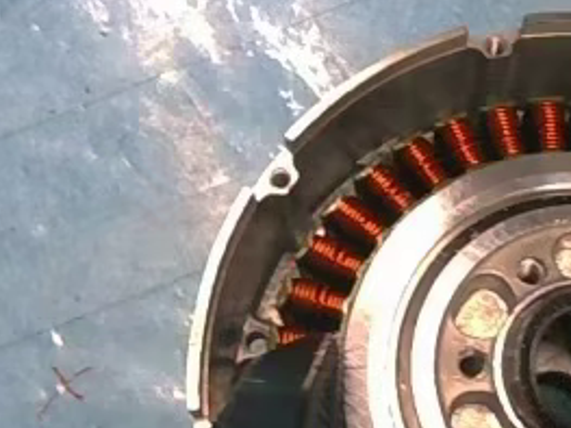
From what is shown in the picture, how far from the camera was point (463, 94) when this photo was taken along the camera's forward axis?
0.121 metres

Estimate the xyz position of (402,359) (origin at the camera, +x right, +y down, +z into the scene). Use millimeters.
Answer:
(15, 18, 105)

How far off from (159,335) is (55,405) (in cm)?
2.0

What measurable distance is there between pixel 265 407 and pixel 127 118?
9.0cm

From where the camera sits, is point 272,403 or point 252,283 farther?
point 252,283

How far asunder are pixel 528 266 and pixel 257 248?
1.39 inches

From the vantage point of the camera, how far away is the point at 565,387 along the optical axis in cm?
10.5

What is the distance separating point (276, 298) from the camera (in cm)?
11.5

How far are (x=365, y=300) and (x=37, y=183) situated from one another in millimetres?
73

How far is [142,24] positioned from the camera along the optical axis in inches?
6.50

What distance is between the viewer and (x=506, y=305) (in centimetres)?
10.6

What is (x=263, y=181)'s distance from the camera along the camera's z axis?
0.372 ft

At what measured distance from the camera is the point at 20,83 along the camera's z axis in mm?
162

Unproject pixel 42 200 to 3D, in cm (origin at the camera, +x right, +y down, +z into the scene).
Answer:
(-4.2, -0.2, 15.4)

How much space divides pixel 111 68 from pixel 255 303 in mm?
66

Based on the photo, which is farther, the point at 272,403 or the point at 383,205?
the point at 383,205

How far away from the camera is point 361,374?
0.345 feet

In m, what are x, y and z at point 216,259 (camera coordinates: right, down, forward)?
(-0.009, 0.006, 0.112)

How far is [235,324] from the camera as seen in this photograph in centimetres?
11.3
